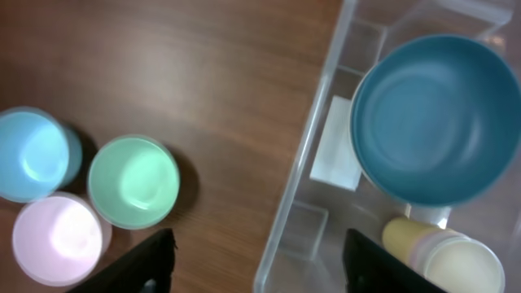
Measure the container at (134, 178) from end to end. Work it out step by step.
Physical size: about 12.4 cm
Endpoints: (133, 135), (133, 229)
Size in the image = 229 - 135 = 94 px
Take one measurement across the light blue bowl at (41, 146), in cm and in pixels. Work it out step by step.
Physical size: about 12.2 cm
Endpoints: (41, 111), (41, 197)
Size in the image = 197 - 111 = 86 px
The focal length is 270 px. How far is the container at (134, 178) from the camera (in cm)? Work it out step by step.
Depth = focal length * physical size / size in the image = 270 * 12.4 / 94 = 35.6 cm
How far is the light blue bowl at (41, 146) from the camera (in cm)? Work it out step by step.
Depth = focal length * physical size / size in the image = 270 * 12.2 / 86 = 38.3 cm
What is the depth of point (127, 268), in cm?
6.5
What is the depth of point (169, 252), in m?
0.092
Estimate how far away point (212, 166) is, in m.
0.388
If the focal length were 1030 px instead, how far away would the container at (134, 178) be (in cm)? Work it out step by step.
Depth = focal length * physical size / size in the image = 1030 * 12.4 / 94 = 135.9 cm
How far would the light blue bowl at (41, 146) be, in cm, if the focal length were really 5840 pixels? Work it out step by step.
Depth = focal length * physical size / size in the image = 5840 * 12.2 / 86 = 828.5 cm
